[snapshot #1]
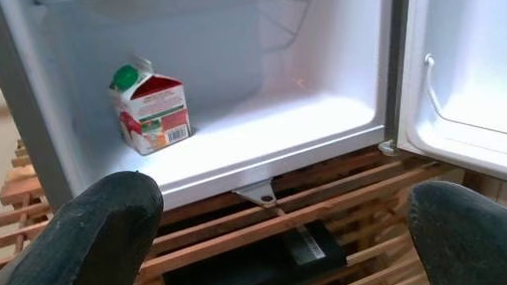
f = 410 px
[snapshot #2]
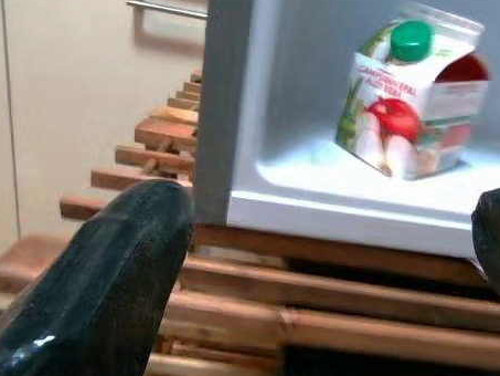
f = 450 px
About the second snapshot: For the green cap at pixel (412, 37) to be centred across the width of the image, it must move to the left.
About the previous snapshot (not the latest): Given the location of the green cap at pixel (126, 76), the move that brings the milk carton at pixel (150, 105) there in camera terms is 27 mm to the left, 32 mm up and 1 mm back.
